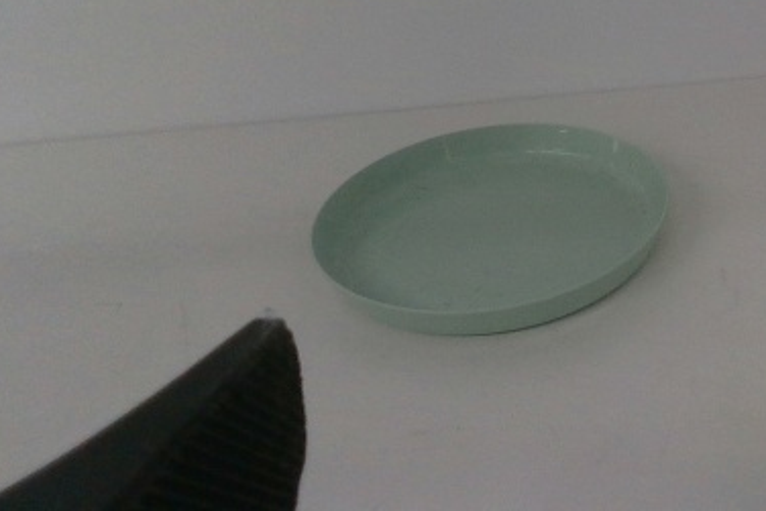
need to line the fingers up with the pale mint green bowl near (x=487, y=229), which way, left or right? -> left
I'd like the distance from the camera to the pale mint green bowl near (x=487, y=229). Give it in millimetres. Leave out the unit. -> 486
